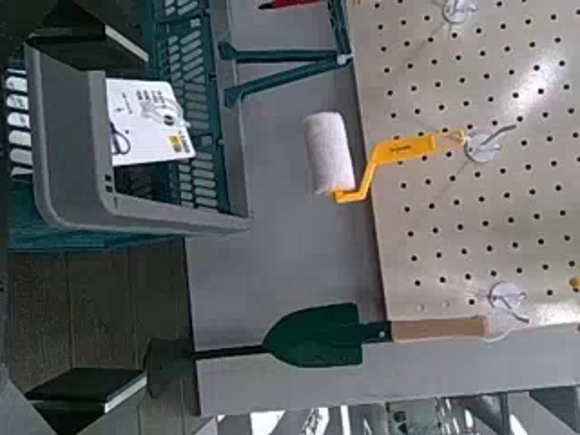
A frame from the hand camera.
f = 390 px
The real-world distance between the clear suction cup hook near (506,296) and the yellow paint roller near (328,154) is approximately 25.8 cm.
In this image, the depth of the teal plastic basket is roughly 38.8 cm.
